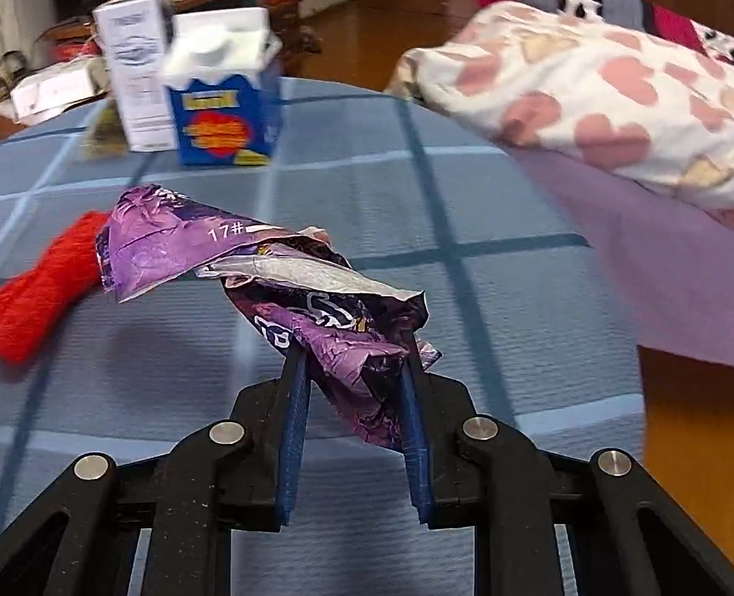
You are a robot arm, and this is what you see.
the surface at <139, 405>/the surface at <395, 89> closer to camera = the surface at <139, 405>
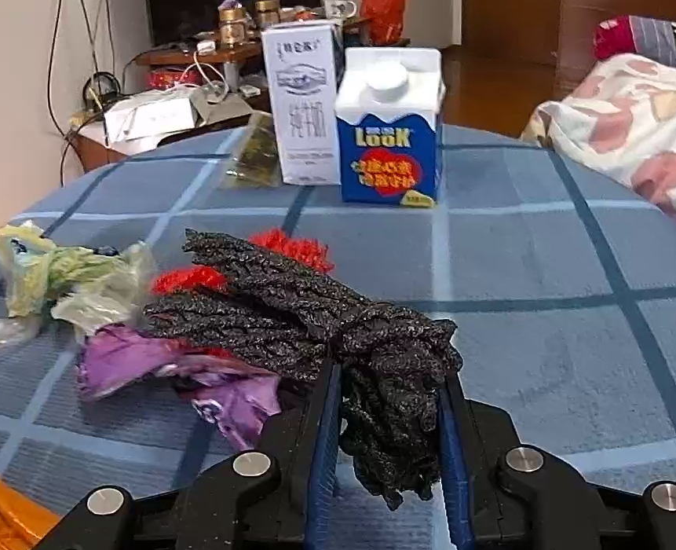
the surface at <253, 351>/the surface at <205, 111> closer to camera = the surface at <253, 351>
